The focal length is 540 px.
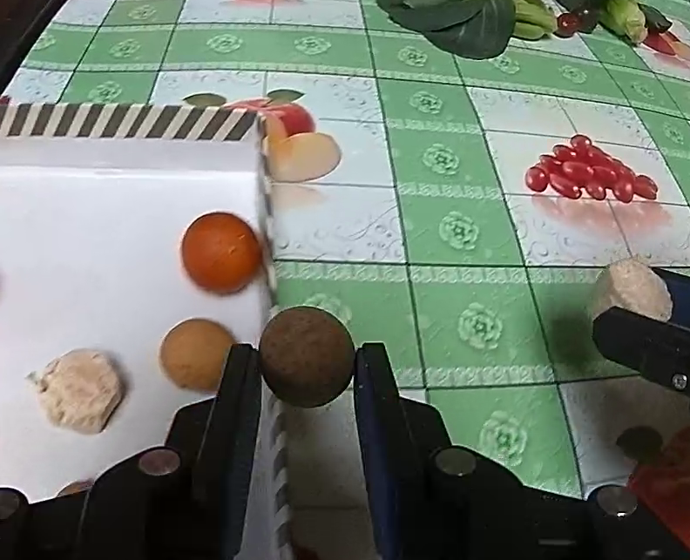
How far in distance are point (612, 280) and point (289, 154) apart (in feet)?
0.560

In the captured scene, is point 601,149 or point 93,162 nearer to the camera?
point 93,162

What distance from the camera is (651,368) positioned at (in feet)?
0.488

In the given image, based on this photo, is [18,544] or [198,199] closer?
[18,544]

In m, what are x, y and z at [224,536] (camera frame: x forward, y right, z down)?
(0.070, -0.017, 0.037)

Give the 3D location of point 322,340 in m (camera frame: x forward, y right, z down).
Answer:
(0.120, -0.005, 0.013)

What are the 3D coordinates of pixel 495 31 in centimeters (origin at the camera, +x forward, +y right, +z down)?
(34.8, 11.2, -17.6)

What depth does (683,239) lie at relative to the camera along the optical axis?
0.272 m

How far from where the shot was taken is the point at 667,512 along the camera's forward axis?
0.589 ft

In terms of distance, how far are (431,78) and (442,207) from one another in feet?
0.370

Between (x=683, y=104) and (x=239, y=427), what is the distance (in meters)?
0.437

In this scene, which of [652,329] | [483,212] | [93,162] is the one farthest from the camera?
[483,212]

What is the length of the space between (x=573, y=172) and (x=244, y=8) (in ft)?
0.853

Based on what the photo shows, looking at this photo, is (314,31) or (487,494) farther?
(314,31)

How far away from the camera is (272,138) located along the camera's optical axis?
276 mm

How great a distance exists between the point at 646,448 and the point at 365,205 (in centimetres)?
17.3

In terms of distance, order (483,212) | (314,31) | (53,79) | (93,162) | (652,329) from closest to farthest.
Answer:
(652,329), (93,162), (483,212), (53,79), (314,31)

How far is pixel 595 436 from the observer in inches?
7.80

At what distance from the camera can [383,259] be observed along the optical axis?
0.240 meters

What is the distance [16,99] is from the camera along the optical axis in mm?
270

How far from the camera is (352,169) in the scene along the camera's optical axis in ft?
0.886

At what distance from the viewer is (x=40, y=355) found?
18.2 cm

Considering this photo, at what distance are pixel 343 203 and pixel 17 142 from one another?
16.4cm
